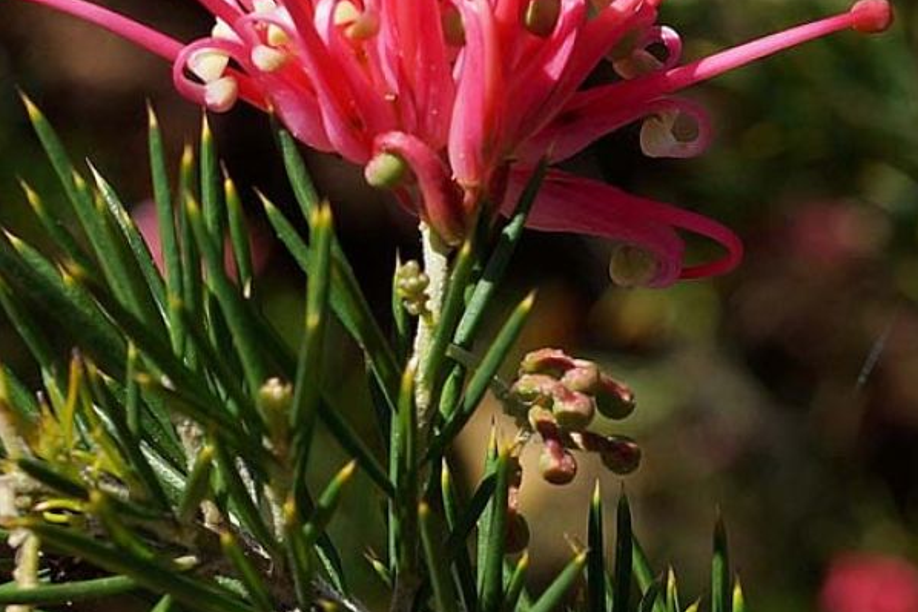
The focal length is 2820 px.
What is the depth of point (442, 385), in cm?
17.2
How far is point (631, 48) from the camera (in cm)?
17.6
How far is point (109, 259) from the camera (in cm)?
16.9
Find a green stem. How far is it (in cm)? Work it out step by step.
Pixel: (429, 310)
Opposite edges: (419, 421), (432, 229)
Span in pixels = sqrt((432 - 419)^2 + (421 - 229)^2) = 192 px
Real span: about 1.2 cm
Distance = focal length * real span / span in pixels = 2820 * 1.2 / 192 = 17.6 cm
